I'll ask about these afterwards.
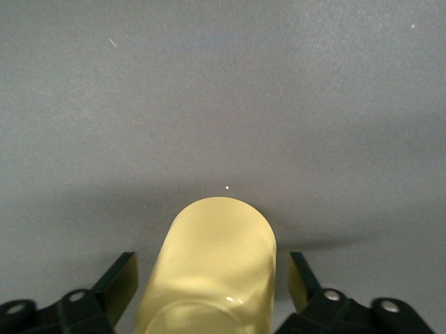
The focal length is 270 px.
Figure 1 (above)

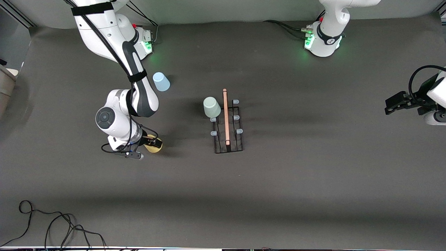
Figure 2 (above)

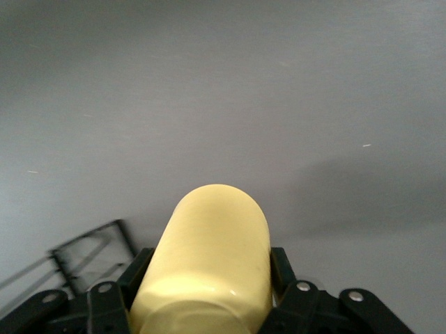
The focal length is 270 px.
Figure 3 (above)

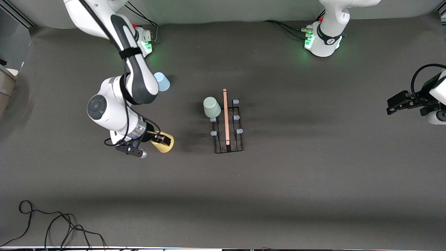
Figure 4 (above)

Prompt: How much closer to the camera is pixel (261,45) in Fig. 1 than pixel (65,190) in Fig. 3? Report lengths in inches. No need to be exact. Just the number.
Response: 8

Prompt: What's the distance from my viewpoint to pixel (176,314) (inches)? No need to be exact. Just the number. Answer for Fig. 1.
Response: 4

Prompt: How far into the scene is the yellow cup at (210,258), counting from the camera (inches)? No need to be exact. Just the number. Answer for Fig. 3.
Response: 4

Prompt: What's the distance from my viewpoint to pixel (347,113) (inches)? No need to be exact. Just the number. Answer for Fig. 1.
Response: 7

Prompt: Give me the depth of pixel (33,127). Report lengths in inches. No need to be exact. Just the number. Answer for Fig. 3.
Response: 14

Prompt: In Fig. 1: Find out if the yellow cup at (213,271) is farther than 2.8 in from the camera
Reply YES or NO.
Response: YES

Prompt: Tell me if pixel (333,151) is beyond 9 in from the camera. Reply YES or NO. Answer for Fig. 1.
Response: NO

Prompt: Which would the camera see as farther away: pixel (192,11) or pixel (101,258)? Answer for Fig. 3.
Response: pixel (101,258)

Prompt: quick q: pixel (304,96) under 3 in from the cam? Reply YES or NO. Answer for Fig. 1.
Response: NO

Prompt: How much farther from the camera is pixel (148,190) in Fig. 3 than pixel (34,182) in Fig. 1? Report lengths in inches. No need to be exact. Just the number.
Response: 6

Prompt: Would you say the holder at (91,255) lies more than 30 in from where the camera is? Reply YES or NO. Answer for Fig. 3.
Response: NO

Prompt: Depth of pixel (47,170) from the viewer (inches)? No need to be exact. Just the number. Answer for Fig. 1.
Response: 7

